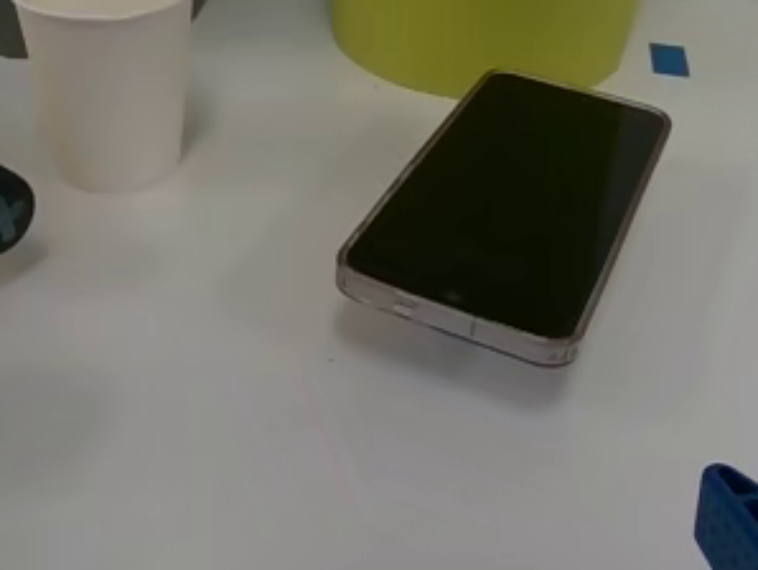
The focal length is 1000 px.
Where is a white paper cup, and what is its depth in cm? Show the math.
Pixel: (105, 52)
Edges: (31, 67), (186, 67)
Span in the image = 186 − 31 = 155 px
Real span ≈ 5.9 cm
Depth = focal length × real span ÷ span in the image = 1000 × 5.9 ÷ 155 = 38.1 cm
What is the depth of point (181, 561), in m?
0.266
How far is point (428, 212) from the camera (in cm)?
33.6
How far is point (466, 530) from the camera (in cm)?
27.7
